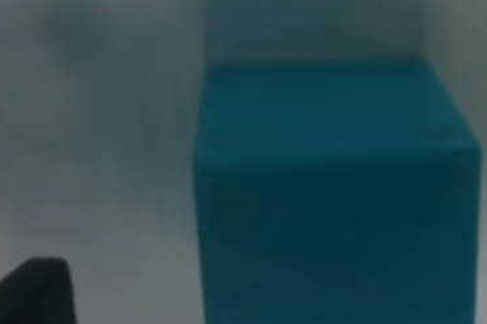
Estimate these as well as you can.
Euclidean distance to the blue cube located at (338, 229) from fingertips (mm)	17
